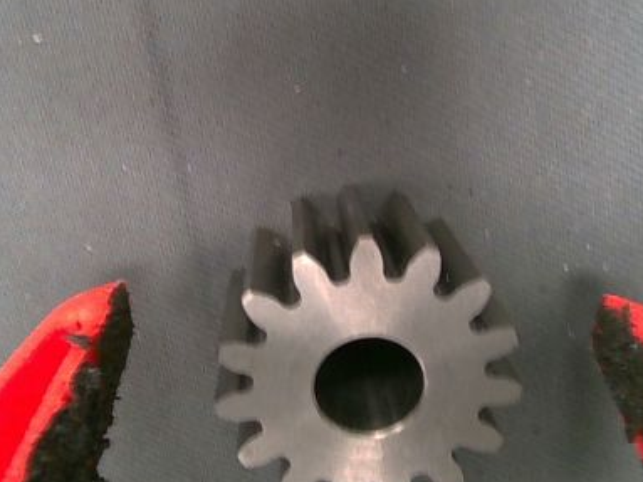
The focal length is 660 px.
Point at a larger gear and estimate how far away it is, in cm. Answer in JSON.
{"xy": [366, 366], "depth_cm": 10.3}
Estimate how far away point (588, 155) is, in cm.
11.1
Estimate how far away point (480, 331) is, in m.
0.088
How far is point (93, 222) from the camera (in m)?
0.110
